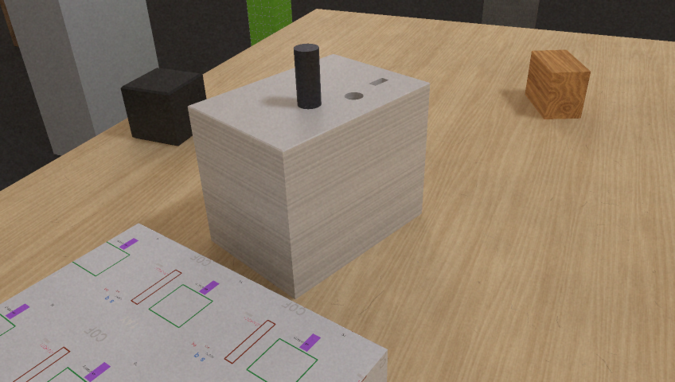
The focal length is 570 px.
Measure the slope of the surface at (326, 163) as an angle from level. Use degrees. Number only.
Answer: 90
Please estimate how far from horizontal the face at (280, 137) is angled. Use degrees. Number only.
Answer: 0
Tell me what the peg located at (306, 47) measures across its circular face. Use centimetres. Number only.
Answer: 1.1
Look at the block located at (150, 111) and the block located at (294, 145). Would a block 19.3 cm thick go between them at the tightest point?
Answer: No
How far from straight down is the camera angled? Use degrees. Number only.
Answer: 58
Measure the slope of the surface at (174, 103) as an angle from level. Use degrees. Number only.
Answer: 89
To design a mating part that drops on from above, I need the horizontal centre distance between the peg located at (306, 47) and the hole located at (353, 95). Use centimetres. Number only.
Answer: 2.2
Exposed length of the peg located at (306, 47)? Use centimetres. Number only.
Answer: 2.6
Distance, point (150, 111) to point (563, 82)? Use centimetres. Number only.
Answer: 28.0
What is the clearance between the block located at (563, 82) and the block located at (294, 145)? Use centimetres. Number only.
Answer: 15.3
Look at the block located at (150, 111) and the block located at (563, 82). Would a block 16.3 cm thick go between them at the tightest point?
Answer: Yes
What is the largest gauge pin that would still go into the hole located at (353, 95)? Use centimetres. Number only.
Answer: 0.9
